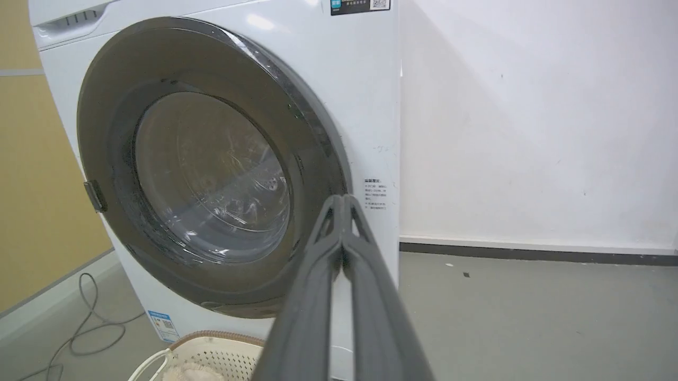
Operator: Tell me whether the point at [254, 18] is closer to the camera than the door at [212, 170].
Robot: yes
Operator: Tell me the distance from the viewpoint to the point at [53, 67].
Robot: about 41.8 cm
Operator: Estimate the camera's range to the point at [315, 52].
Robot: about 31.1 cm
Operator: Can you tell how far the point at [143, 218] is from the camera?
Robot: about 48.7 cm
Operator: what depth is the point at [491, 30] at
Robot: about 66.7 cm
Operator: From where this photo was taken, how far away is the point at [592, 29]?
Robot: about 61.4 cm
